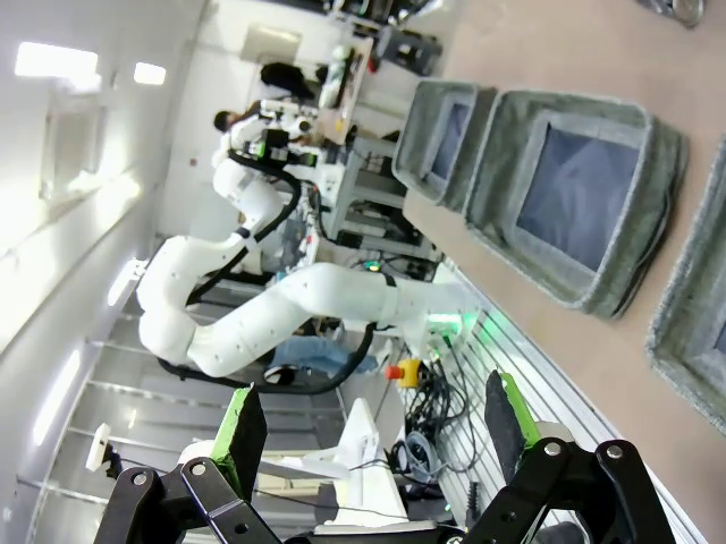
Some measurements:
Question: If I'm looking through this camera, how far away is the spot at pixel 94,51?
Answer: Approximately 2285 mm

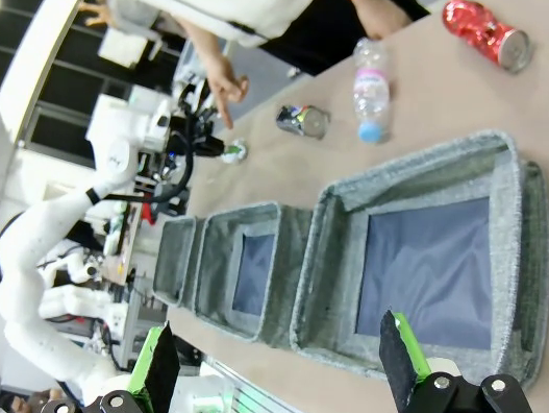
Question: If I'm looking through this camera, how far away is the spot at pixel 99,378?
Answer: Approximately 831 mm

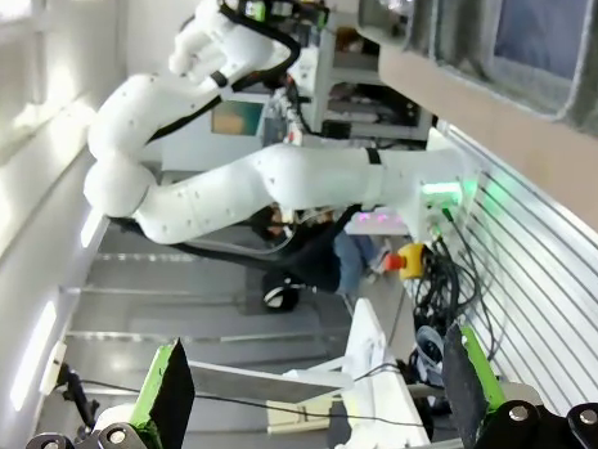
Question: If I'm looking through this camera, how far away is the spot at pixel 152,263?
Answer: Approximately 4495 mm

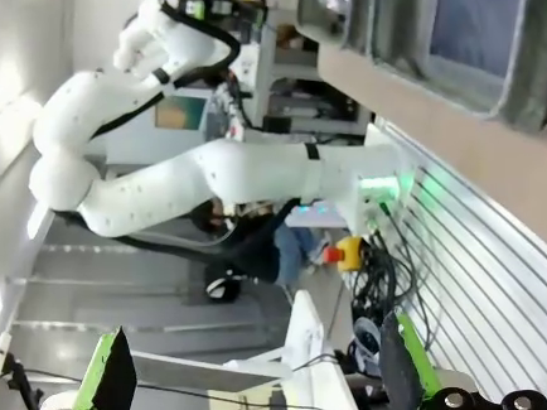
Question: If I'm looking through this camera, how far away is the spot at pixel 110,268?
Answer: Approximately 4252 mm

